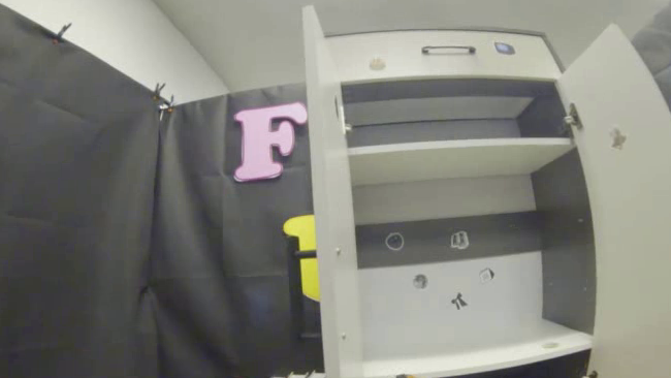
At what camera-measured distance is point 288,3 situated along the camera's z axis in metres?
1.866

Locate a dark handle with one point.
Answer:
[297,280]

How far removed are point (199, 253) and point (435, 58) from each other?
90.5 centimetres

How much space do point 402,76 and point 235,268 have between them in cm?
77.3

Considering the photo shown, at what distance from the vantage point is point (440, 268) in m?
0.639

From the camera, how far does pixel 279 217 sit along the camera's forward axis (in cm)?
100.2

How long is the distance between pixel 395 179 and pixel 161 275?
83.7 cm

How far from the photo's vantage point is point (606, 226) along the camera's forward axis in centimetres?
44.0

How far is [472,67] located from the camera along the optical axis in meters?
0.580

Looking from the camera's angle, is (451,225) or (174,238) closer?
(451,225)

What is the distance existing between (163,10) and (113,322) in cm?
216.6

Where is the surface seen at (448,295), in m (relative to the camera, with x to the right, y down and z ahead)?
(0.239, 0.247, 0.625)

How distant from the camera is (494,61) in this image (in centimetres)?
58.4

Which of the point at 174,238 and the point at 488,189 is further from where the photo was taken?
the point at 174,238

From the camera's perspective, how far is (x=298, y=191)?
1.026m

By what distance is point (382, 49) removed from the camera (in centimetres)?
59.6

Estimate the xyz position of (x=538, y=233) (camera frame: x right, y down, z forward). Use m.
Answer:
(0.476, 0.105, 0.661)

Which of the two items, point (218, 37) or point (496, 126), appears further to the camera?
point (218, 37)

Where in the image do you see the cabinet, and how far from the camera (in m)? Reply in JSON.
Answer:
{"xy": [457, 59], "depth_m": 0.587}
